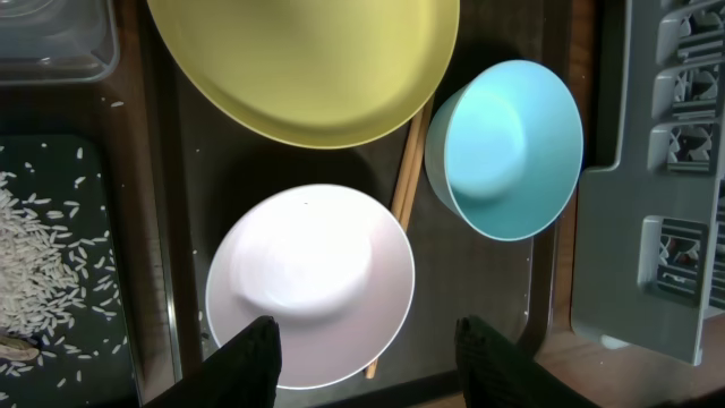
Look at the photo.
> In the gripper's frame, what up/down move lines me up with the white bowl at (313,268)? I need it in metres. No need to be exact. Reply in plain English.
The TCP, moving up or down in the end effector's frame to center on the white bowl at (313,268), needs to go 0.08 m down.
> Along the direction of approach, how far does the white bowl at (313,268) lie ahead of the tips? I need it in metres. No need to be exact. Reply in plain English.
Along the gripper's pointing direction, the white bowl at (313,268) lies ahead of the fingertips by 0.13 m.
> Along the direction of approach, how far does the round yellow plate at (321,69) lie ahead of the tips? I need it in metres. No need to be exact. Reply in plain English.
Along the gripper's pointing direction, the round yellow plate at (321,69) lies ahead of the fingertips by 0.18 m.
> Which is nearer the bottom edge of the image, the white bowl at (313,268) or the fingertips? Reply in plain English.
The fingertips are nearer the bottom of the image than the white bowl at (313,268).
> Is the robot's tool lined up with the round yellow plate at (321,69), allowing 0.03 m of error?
no
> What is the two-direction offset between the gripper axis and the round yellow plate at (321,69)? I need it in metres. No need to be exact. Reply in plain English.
The sideways and vertical offset from the gripper's axis to the round yellow plate at (321,69) is 0.03 m to the left and 0.05 m up.
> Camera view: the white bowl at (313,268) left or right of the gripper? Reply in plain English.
The white bowl at (313,268) lies to the gripper's left.
